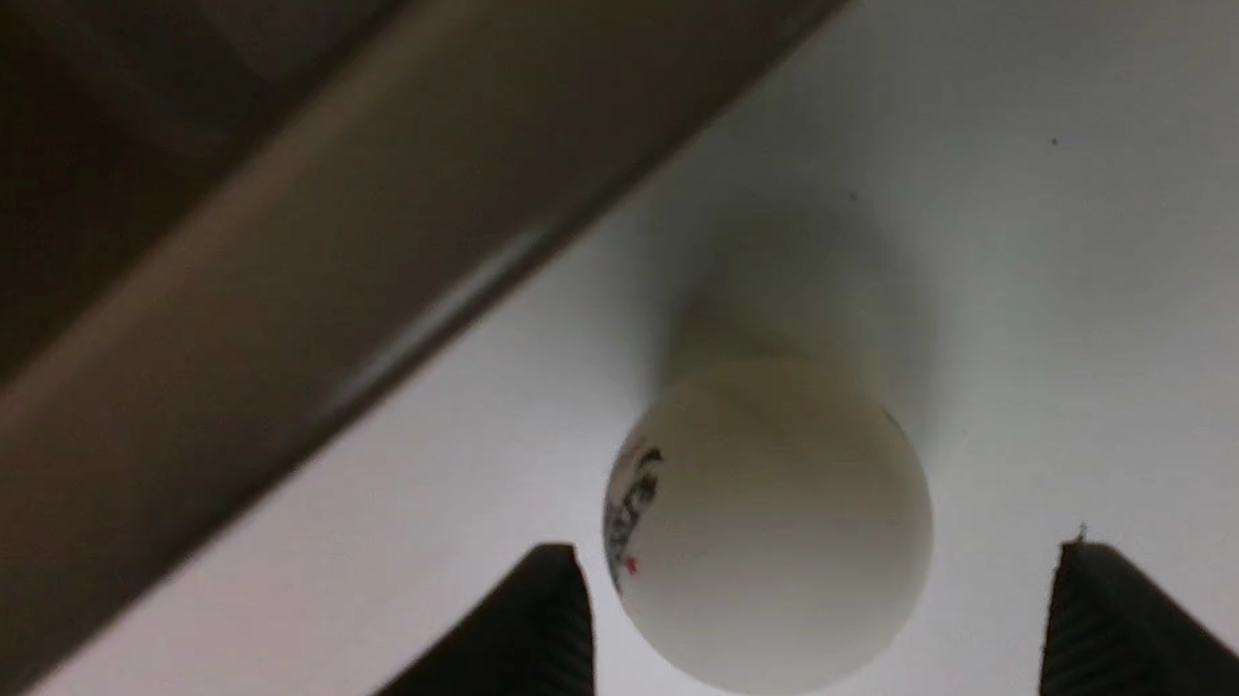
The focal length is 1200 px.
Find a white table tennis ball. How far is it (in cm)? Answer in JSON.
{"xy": [766, 508], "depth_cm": 12.6}
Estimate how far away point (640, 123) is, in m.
0.07
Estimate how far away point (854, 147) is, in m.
0.15
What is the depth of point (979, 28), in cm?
14.9
